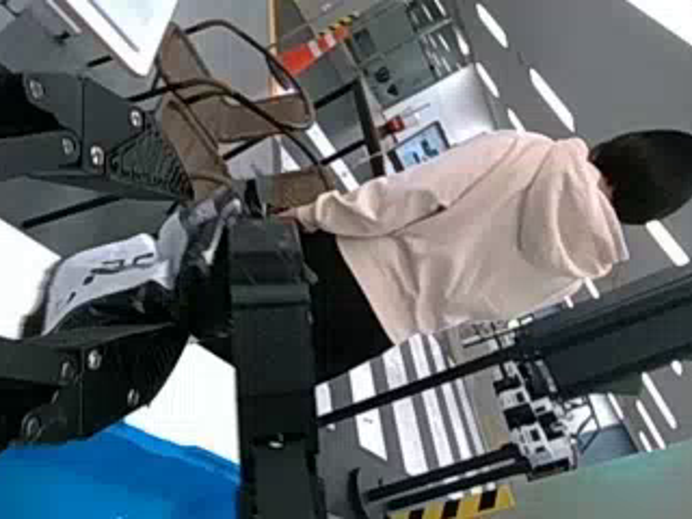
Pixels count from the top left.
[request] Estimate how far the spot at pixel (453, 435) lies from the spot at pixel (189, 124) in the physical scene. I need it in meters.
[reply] The distance is about 4.28 m.
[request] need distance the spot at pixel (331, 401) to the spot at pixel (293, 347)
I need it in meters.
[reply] That's roughly 2.65 m.
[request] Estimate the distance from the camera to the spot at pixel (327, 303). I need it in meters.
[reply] 1.12 m from the camera.
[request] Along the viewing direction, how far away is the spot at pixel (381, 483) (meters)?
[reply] Somewhere near 2.85 m.
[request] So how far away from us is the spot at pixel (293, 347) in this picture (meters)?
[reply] The spot at pixel (293, 347) sits about 0.21 m away.
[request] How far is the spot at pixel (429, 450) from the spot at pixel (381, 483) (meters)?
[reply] About 1.19 m apart.
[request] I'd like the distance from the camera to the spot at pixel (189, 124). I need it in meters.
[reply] Looks like 1.62 m.
